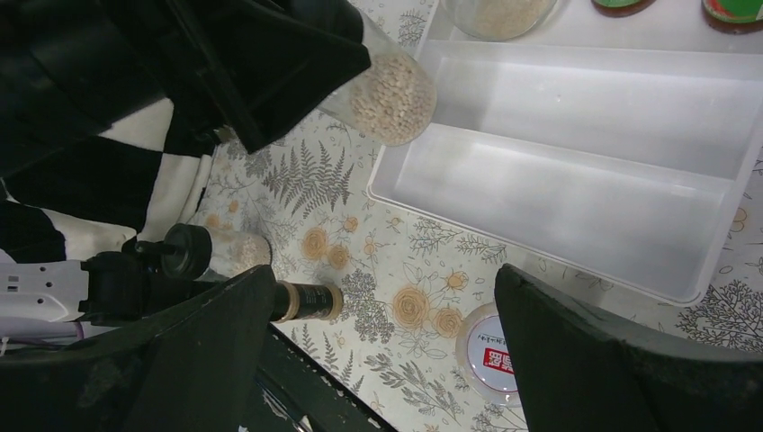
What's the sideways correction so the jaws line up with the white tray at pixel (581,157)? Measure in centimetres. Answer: 15.7 cm right
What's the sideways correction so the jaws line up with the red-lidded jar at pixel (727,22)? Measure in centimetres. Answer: 23.4 cm right
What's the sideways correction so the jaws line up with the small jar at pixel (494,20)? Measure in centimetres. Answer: 10.7 cm right
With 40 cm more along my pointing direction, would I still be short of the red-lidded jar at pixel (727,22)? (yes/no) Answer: no
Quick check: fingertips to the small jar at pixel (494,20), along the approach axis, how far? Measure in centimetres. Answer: about 31.2 cm
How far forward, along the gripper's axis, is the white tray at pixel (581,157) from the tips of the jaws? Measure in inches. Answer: about 6.1 in
